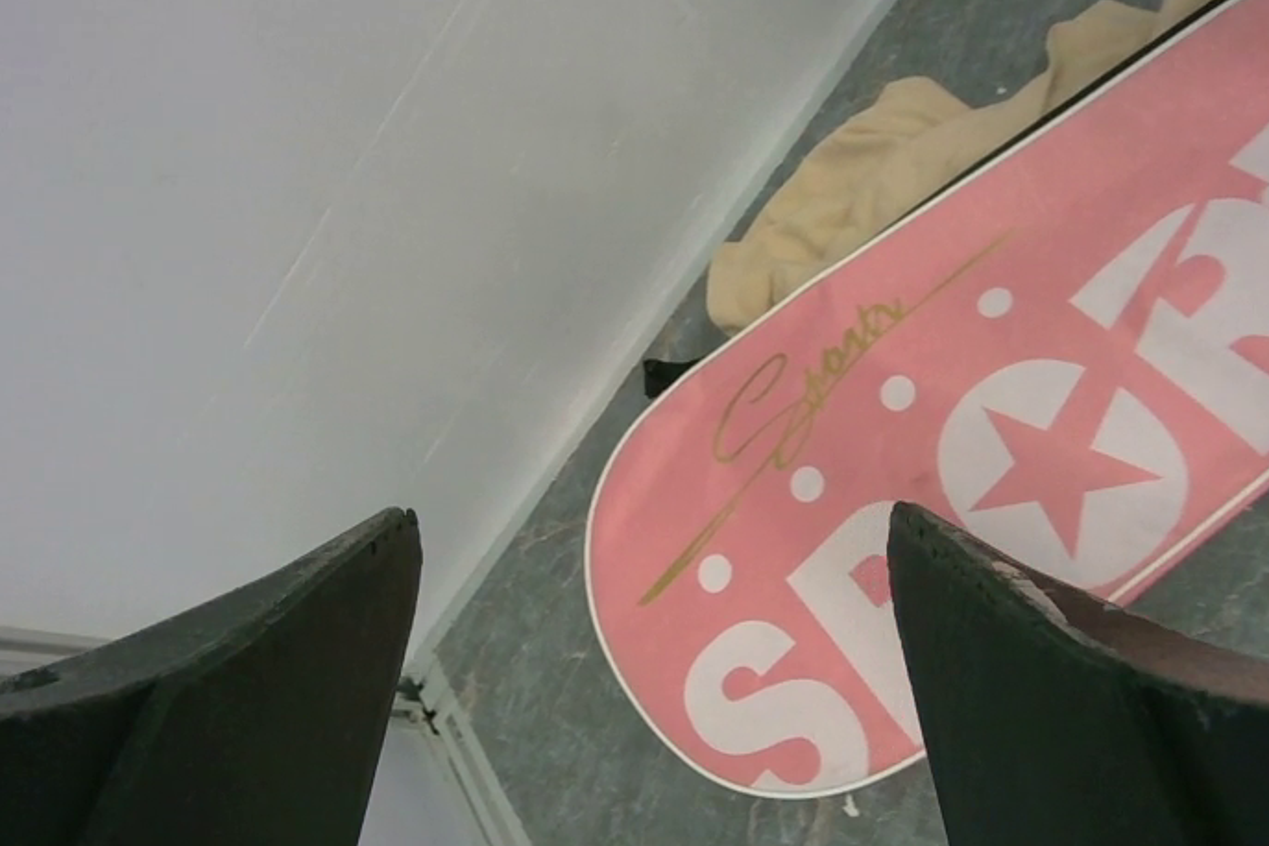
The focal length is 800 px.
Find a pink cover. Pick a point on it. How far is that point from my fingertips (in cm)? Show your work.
Where the fingertips would meet: pixel (652, 526), depth ≈ 14.9 cm
Pink cover: pixel (1077, 359), depth ≈ 35.8 cm
Ahead = object depth - fingertip depth = 35.8 - 14.9 = 20.9 cm
Right of the fingertips ≈ 18.9 cm
Down from the fingertips ≈ -4.9 cm
Distance = √(ahead² + right² + down²) = √(20.9² + 18.9² + (-4.9)²) = 28.6 cm
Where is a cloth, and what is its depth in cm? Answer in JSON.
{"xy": [918, 135], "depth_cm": 46.1}
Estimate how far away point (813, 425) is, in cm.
42.3
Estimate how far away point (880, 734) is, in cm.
37.5
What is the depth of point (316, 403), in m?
0.514
